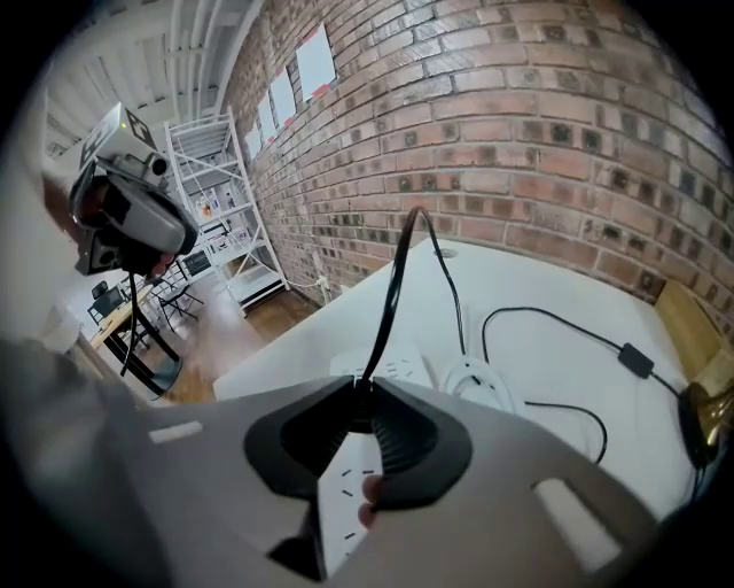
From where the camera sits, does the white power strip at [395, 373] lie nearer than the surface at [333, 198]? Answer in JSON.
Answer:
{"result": true}
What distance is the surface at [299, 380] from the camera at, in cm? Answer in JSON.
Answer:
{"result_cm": 18.4}
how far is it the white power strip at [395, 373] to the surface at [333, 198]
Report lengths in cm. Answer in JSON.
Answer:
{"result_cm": 76.9}
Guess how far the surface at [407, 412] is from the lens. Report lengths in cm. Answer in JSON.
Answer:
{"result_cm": 7.2}
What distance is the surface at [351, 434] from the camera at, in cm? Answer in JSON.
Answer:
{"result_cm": 12.8}
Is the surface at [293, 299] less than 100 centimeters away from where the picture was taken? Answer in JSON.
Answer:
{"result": false}
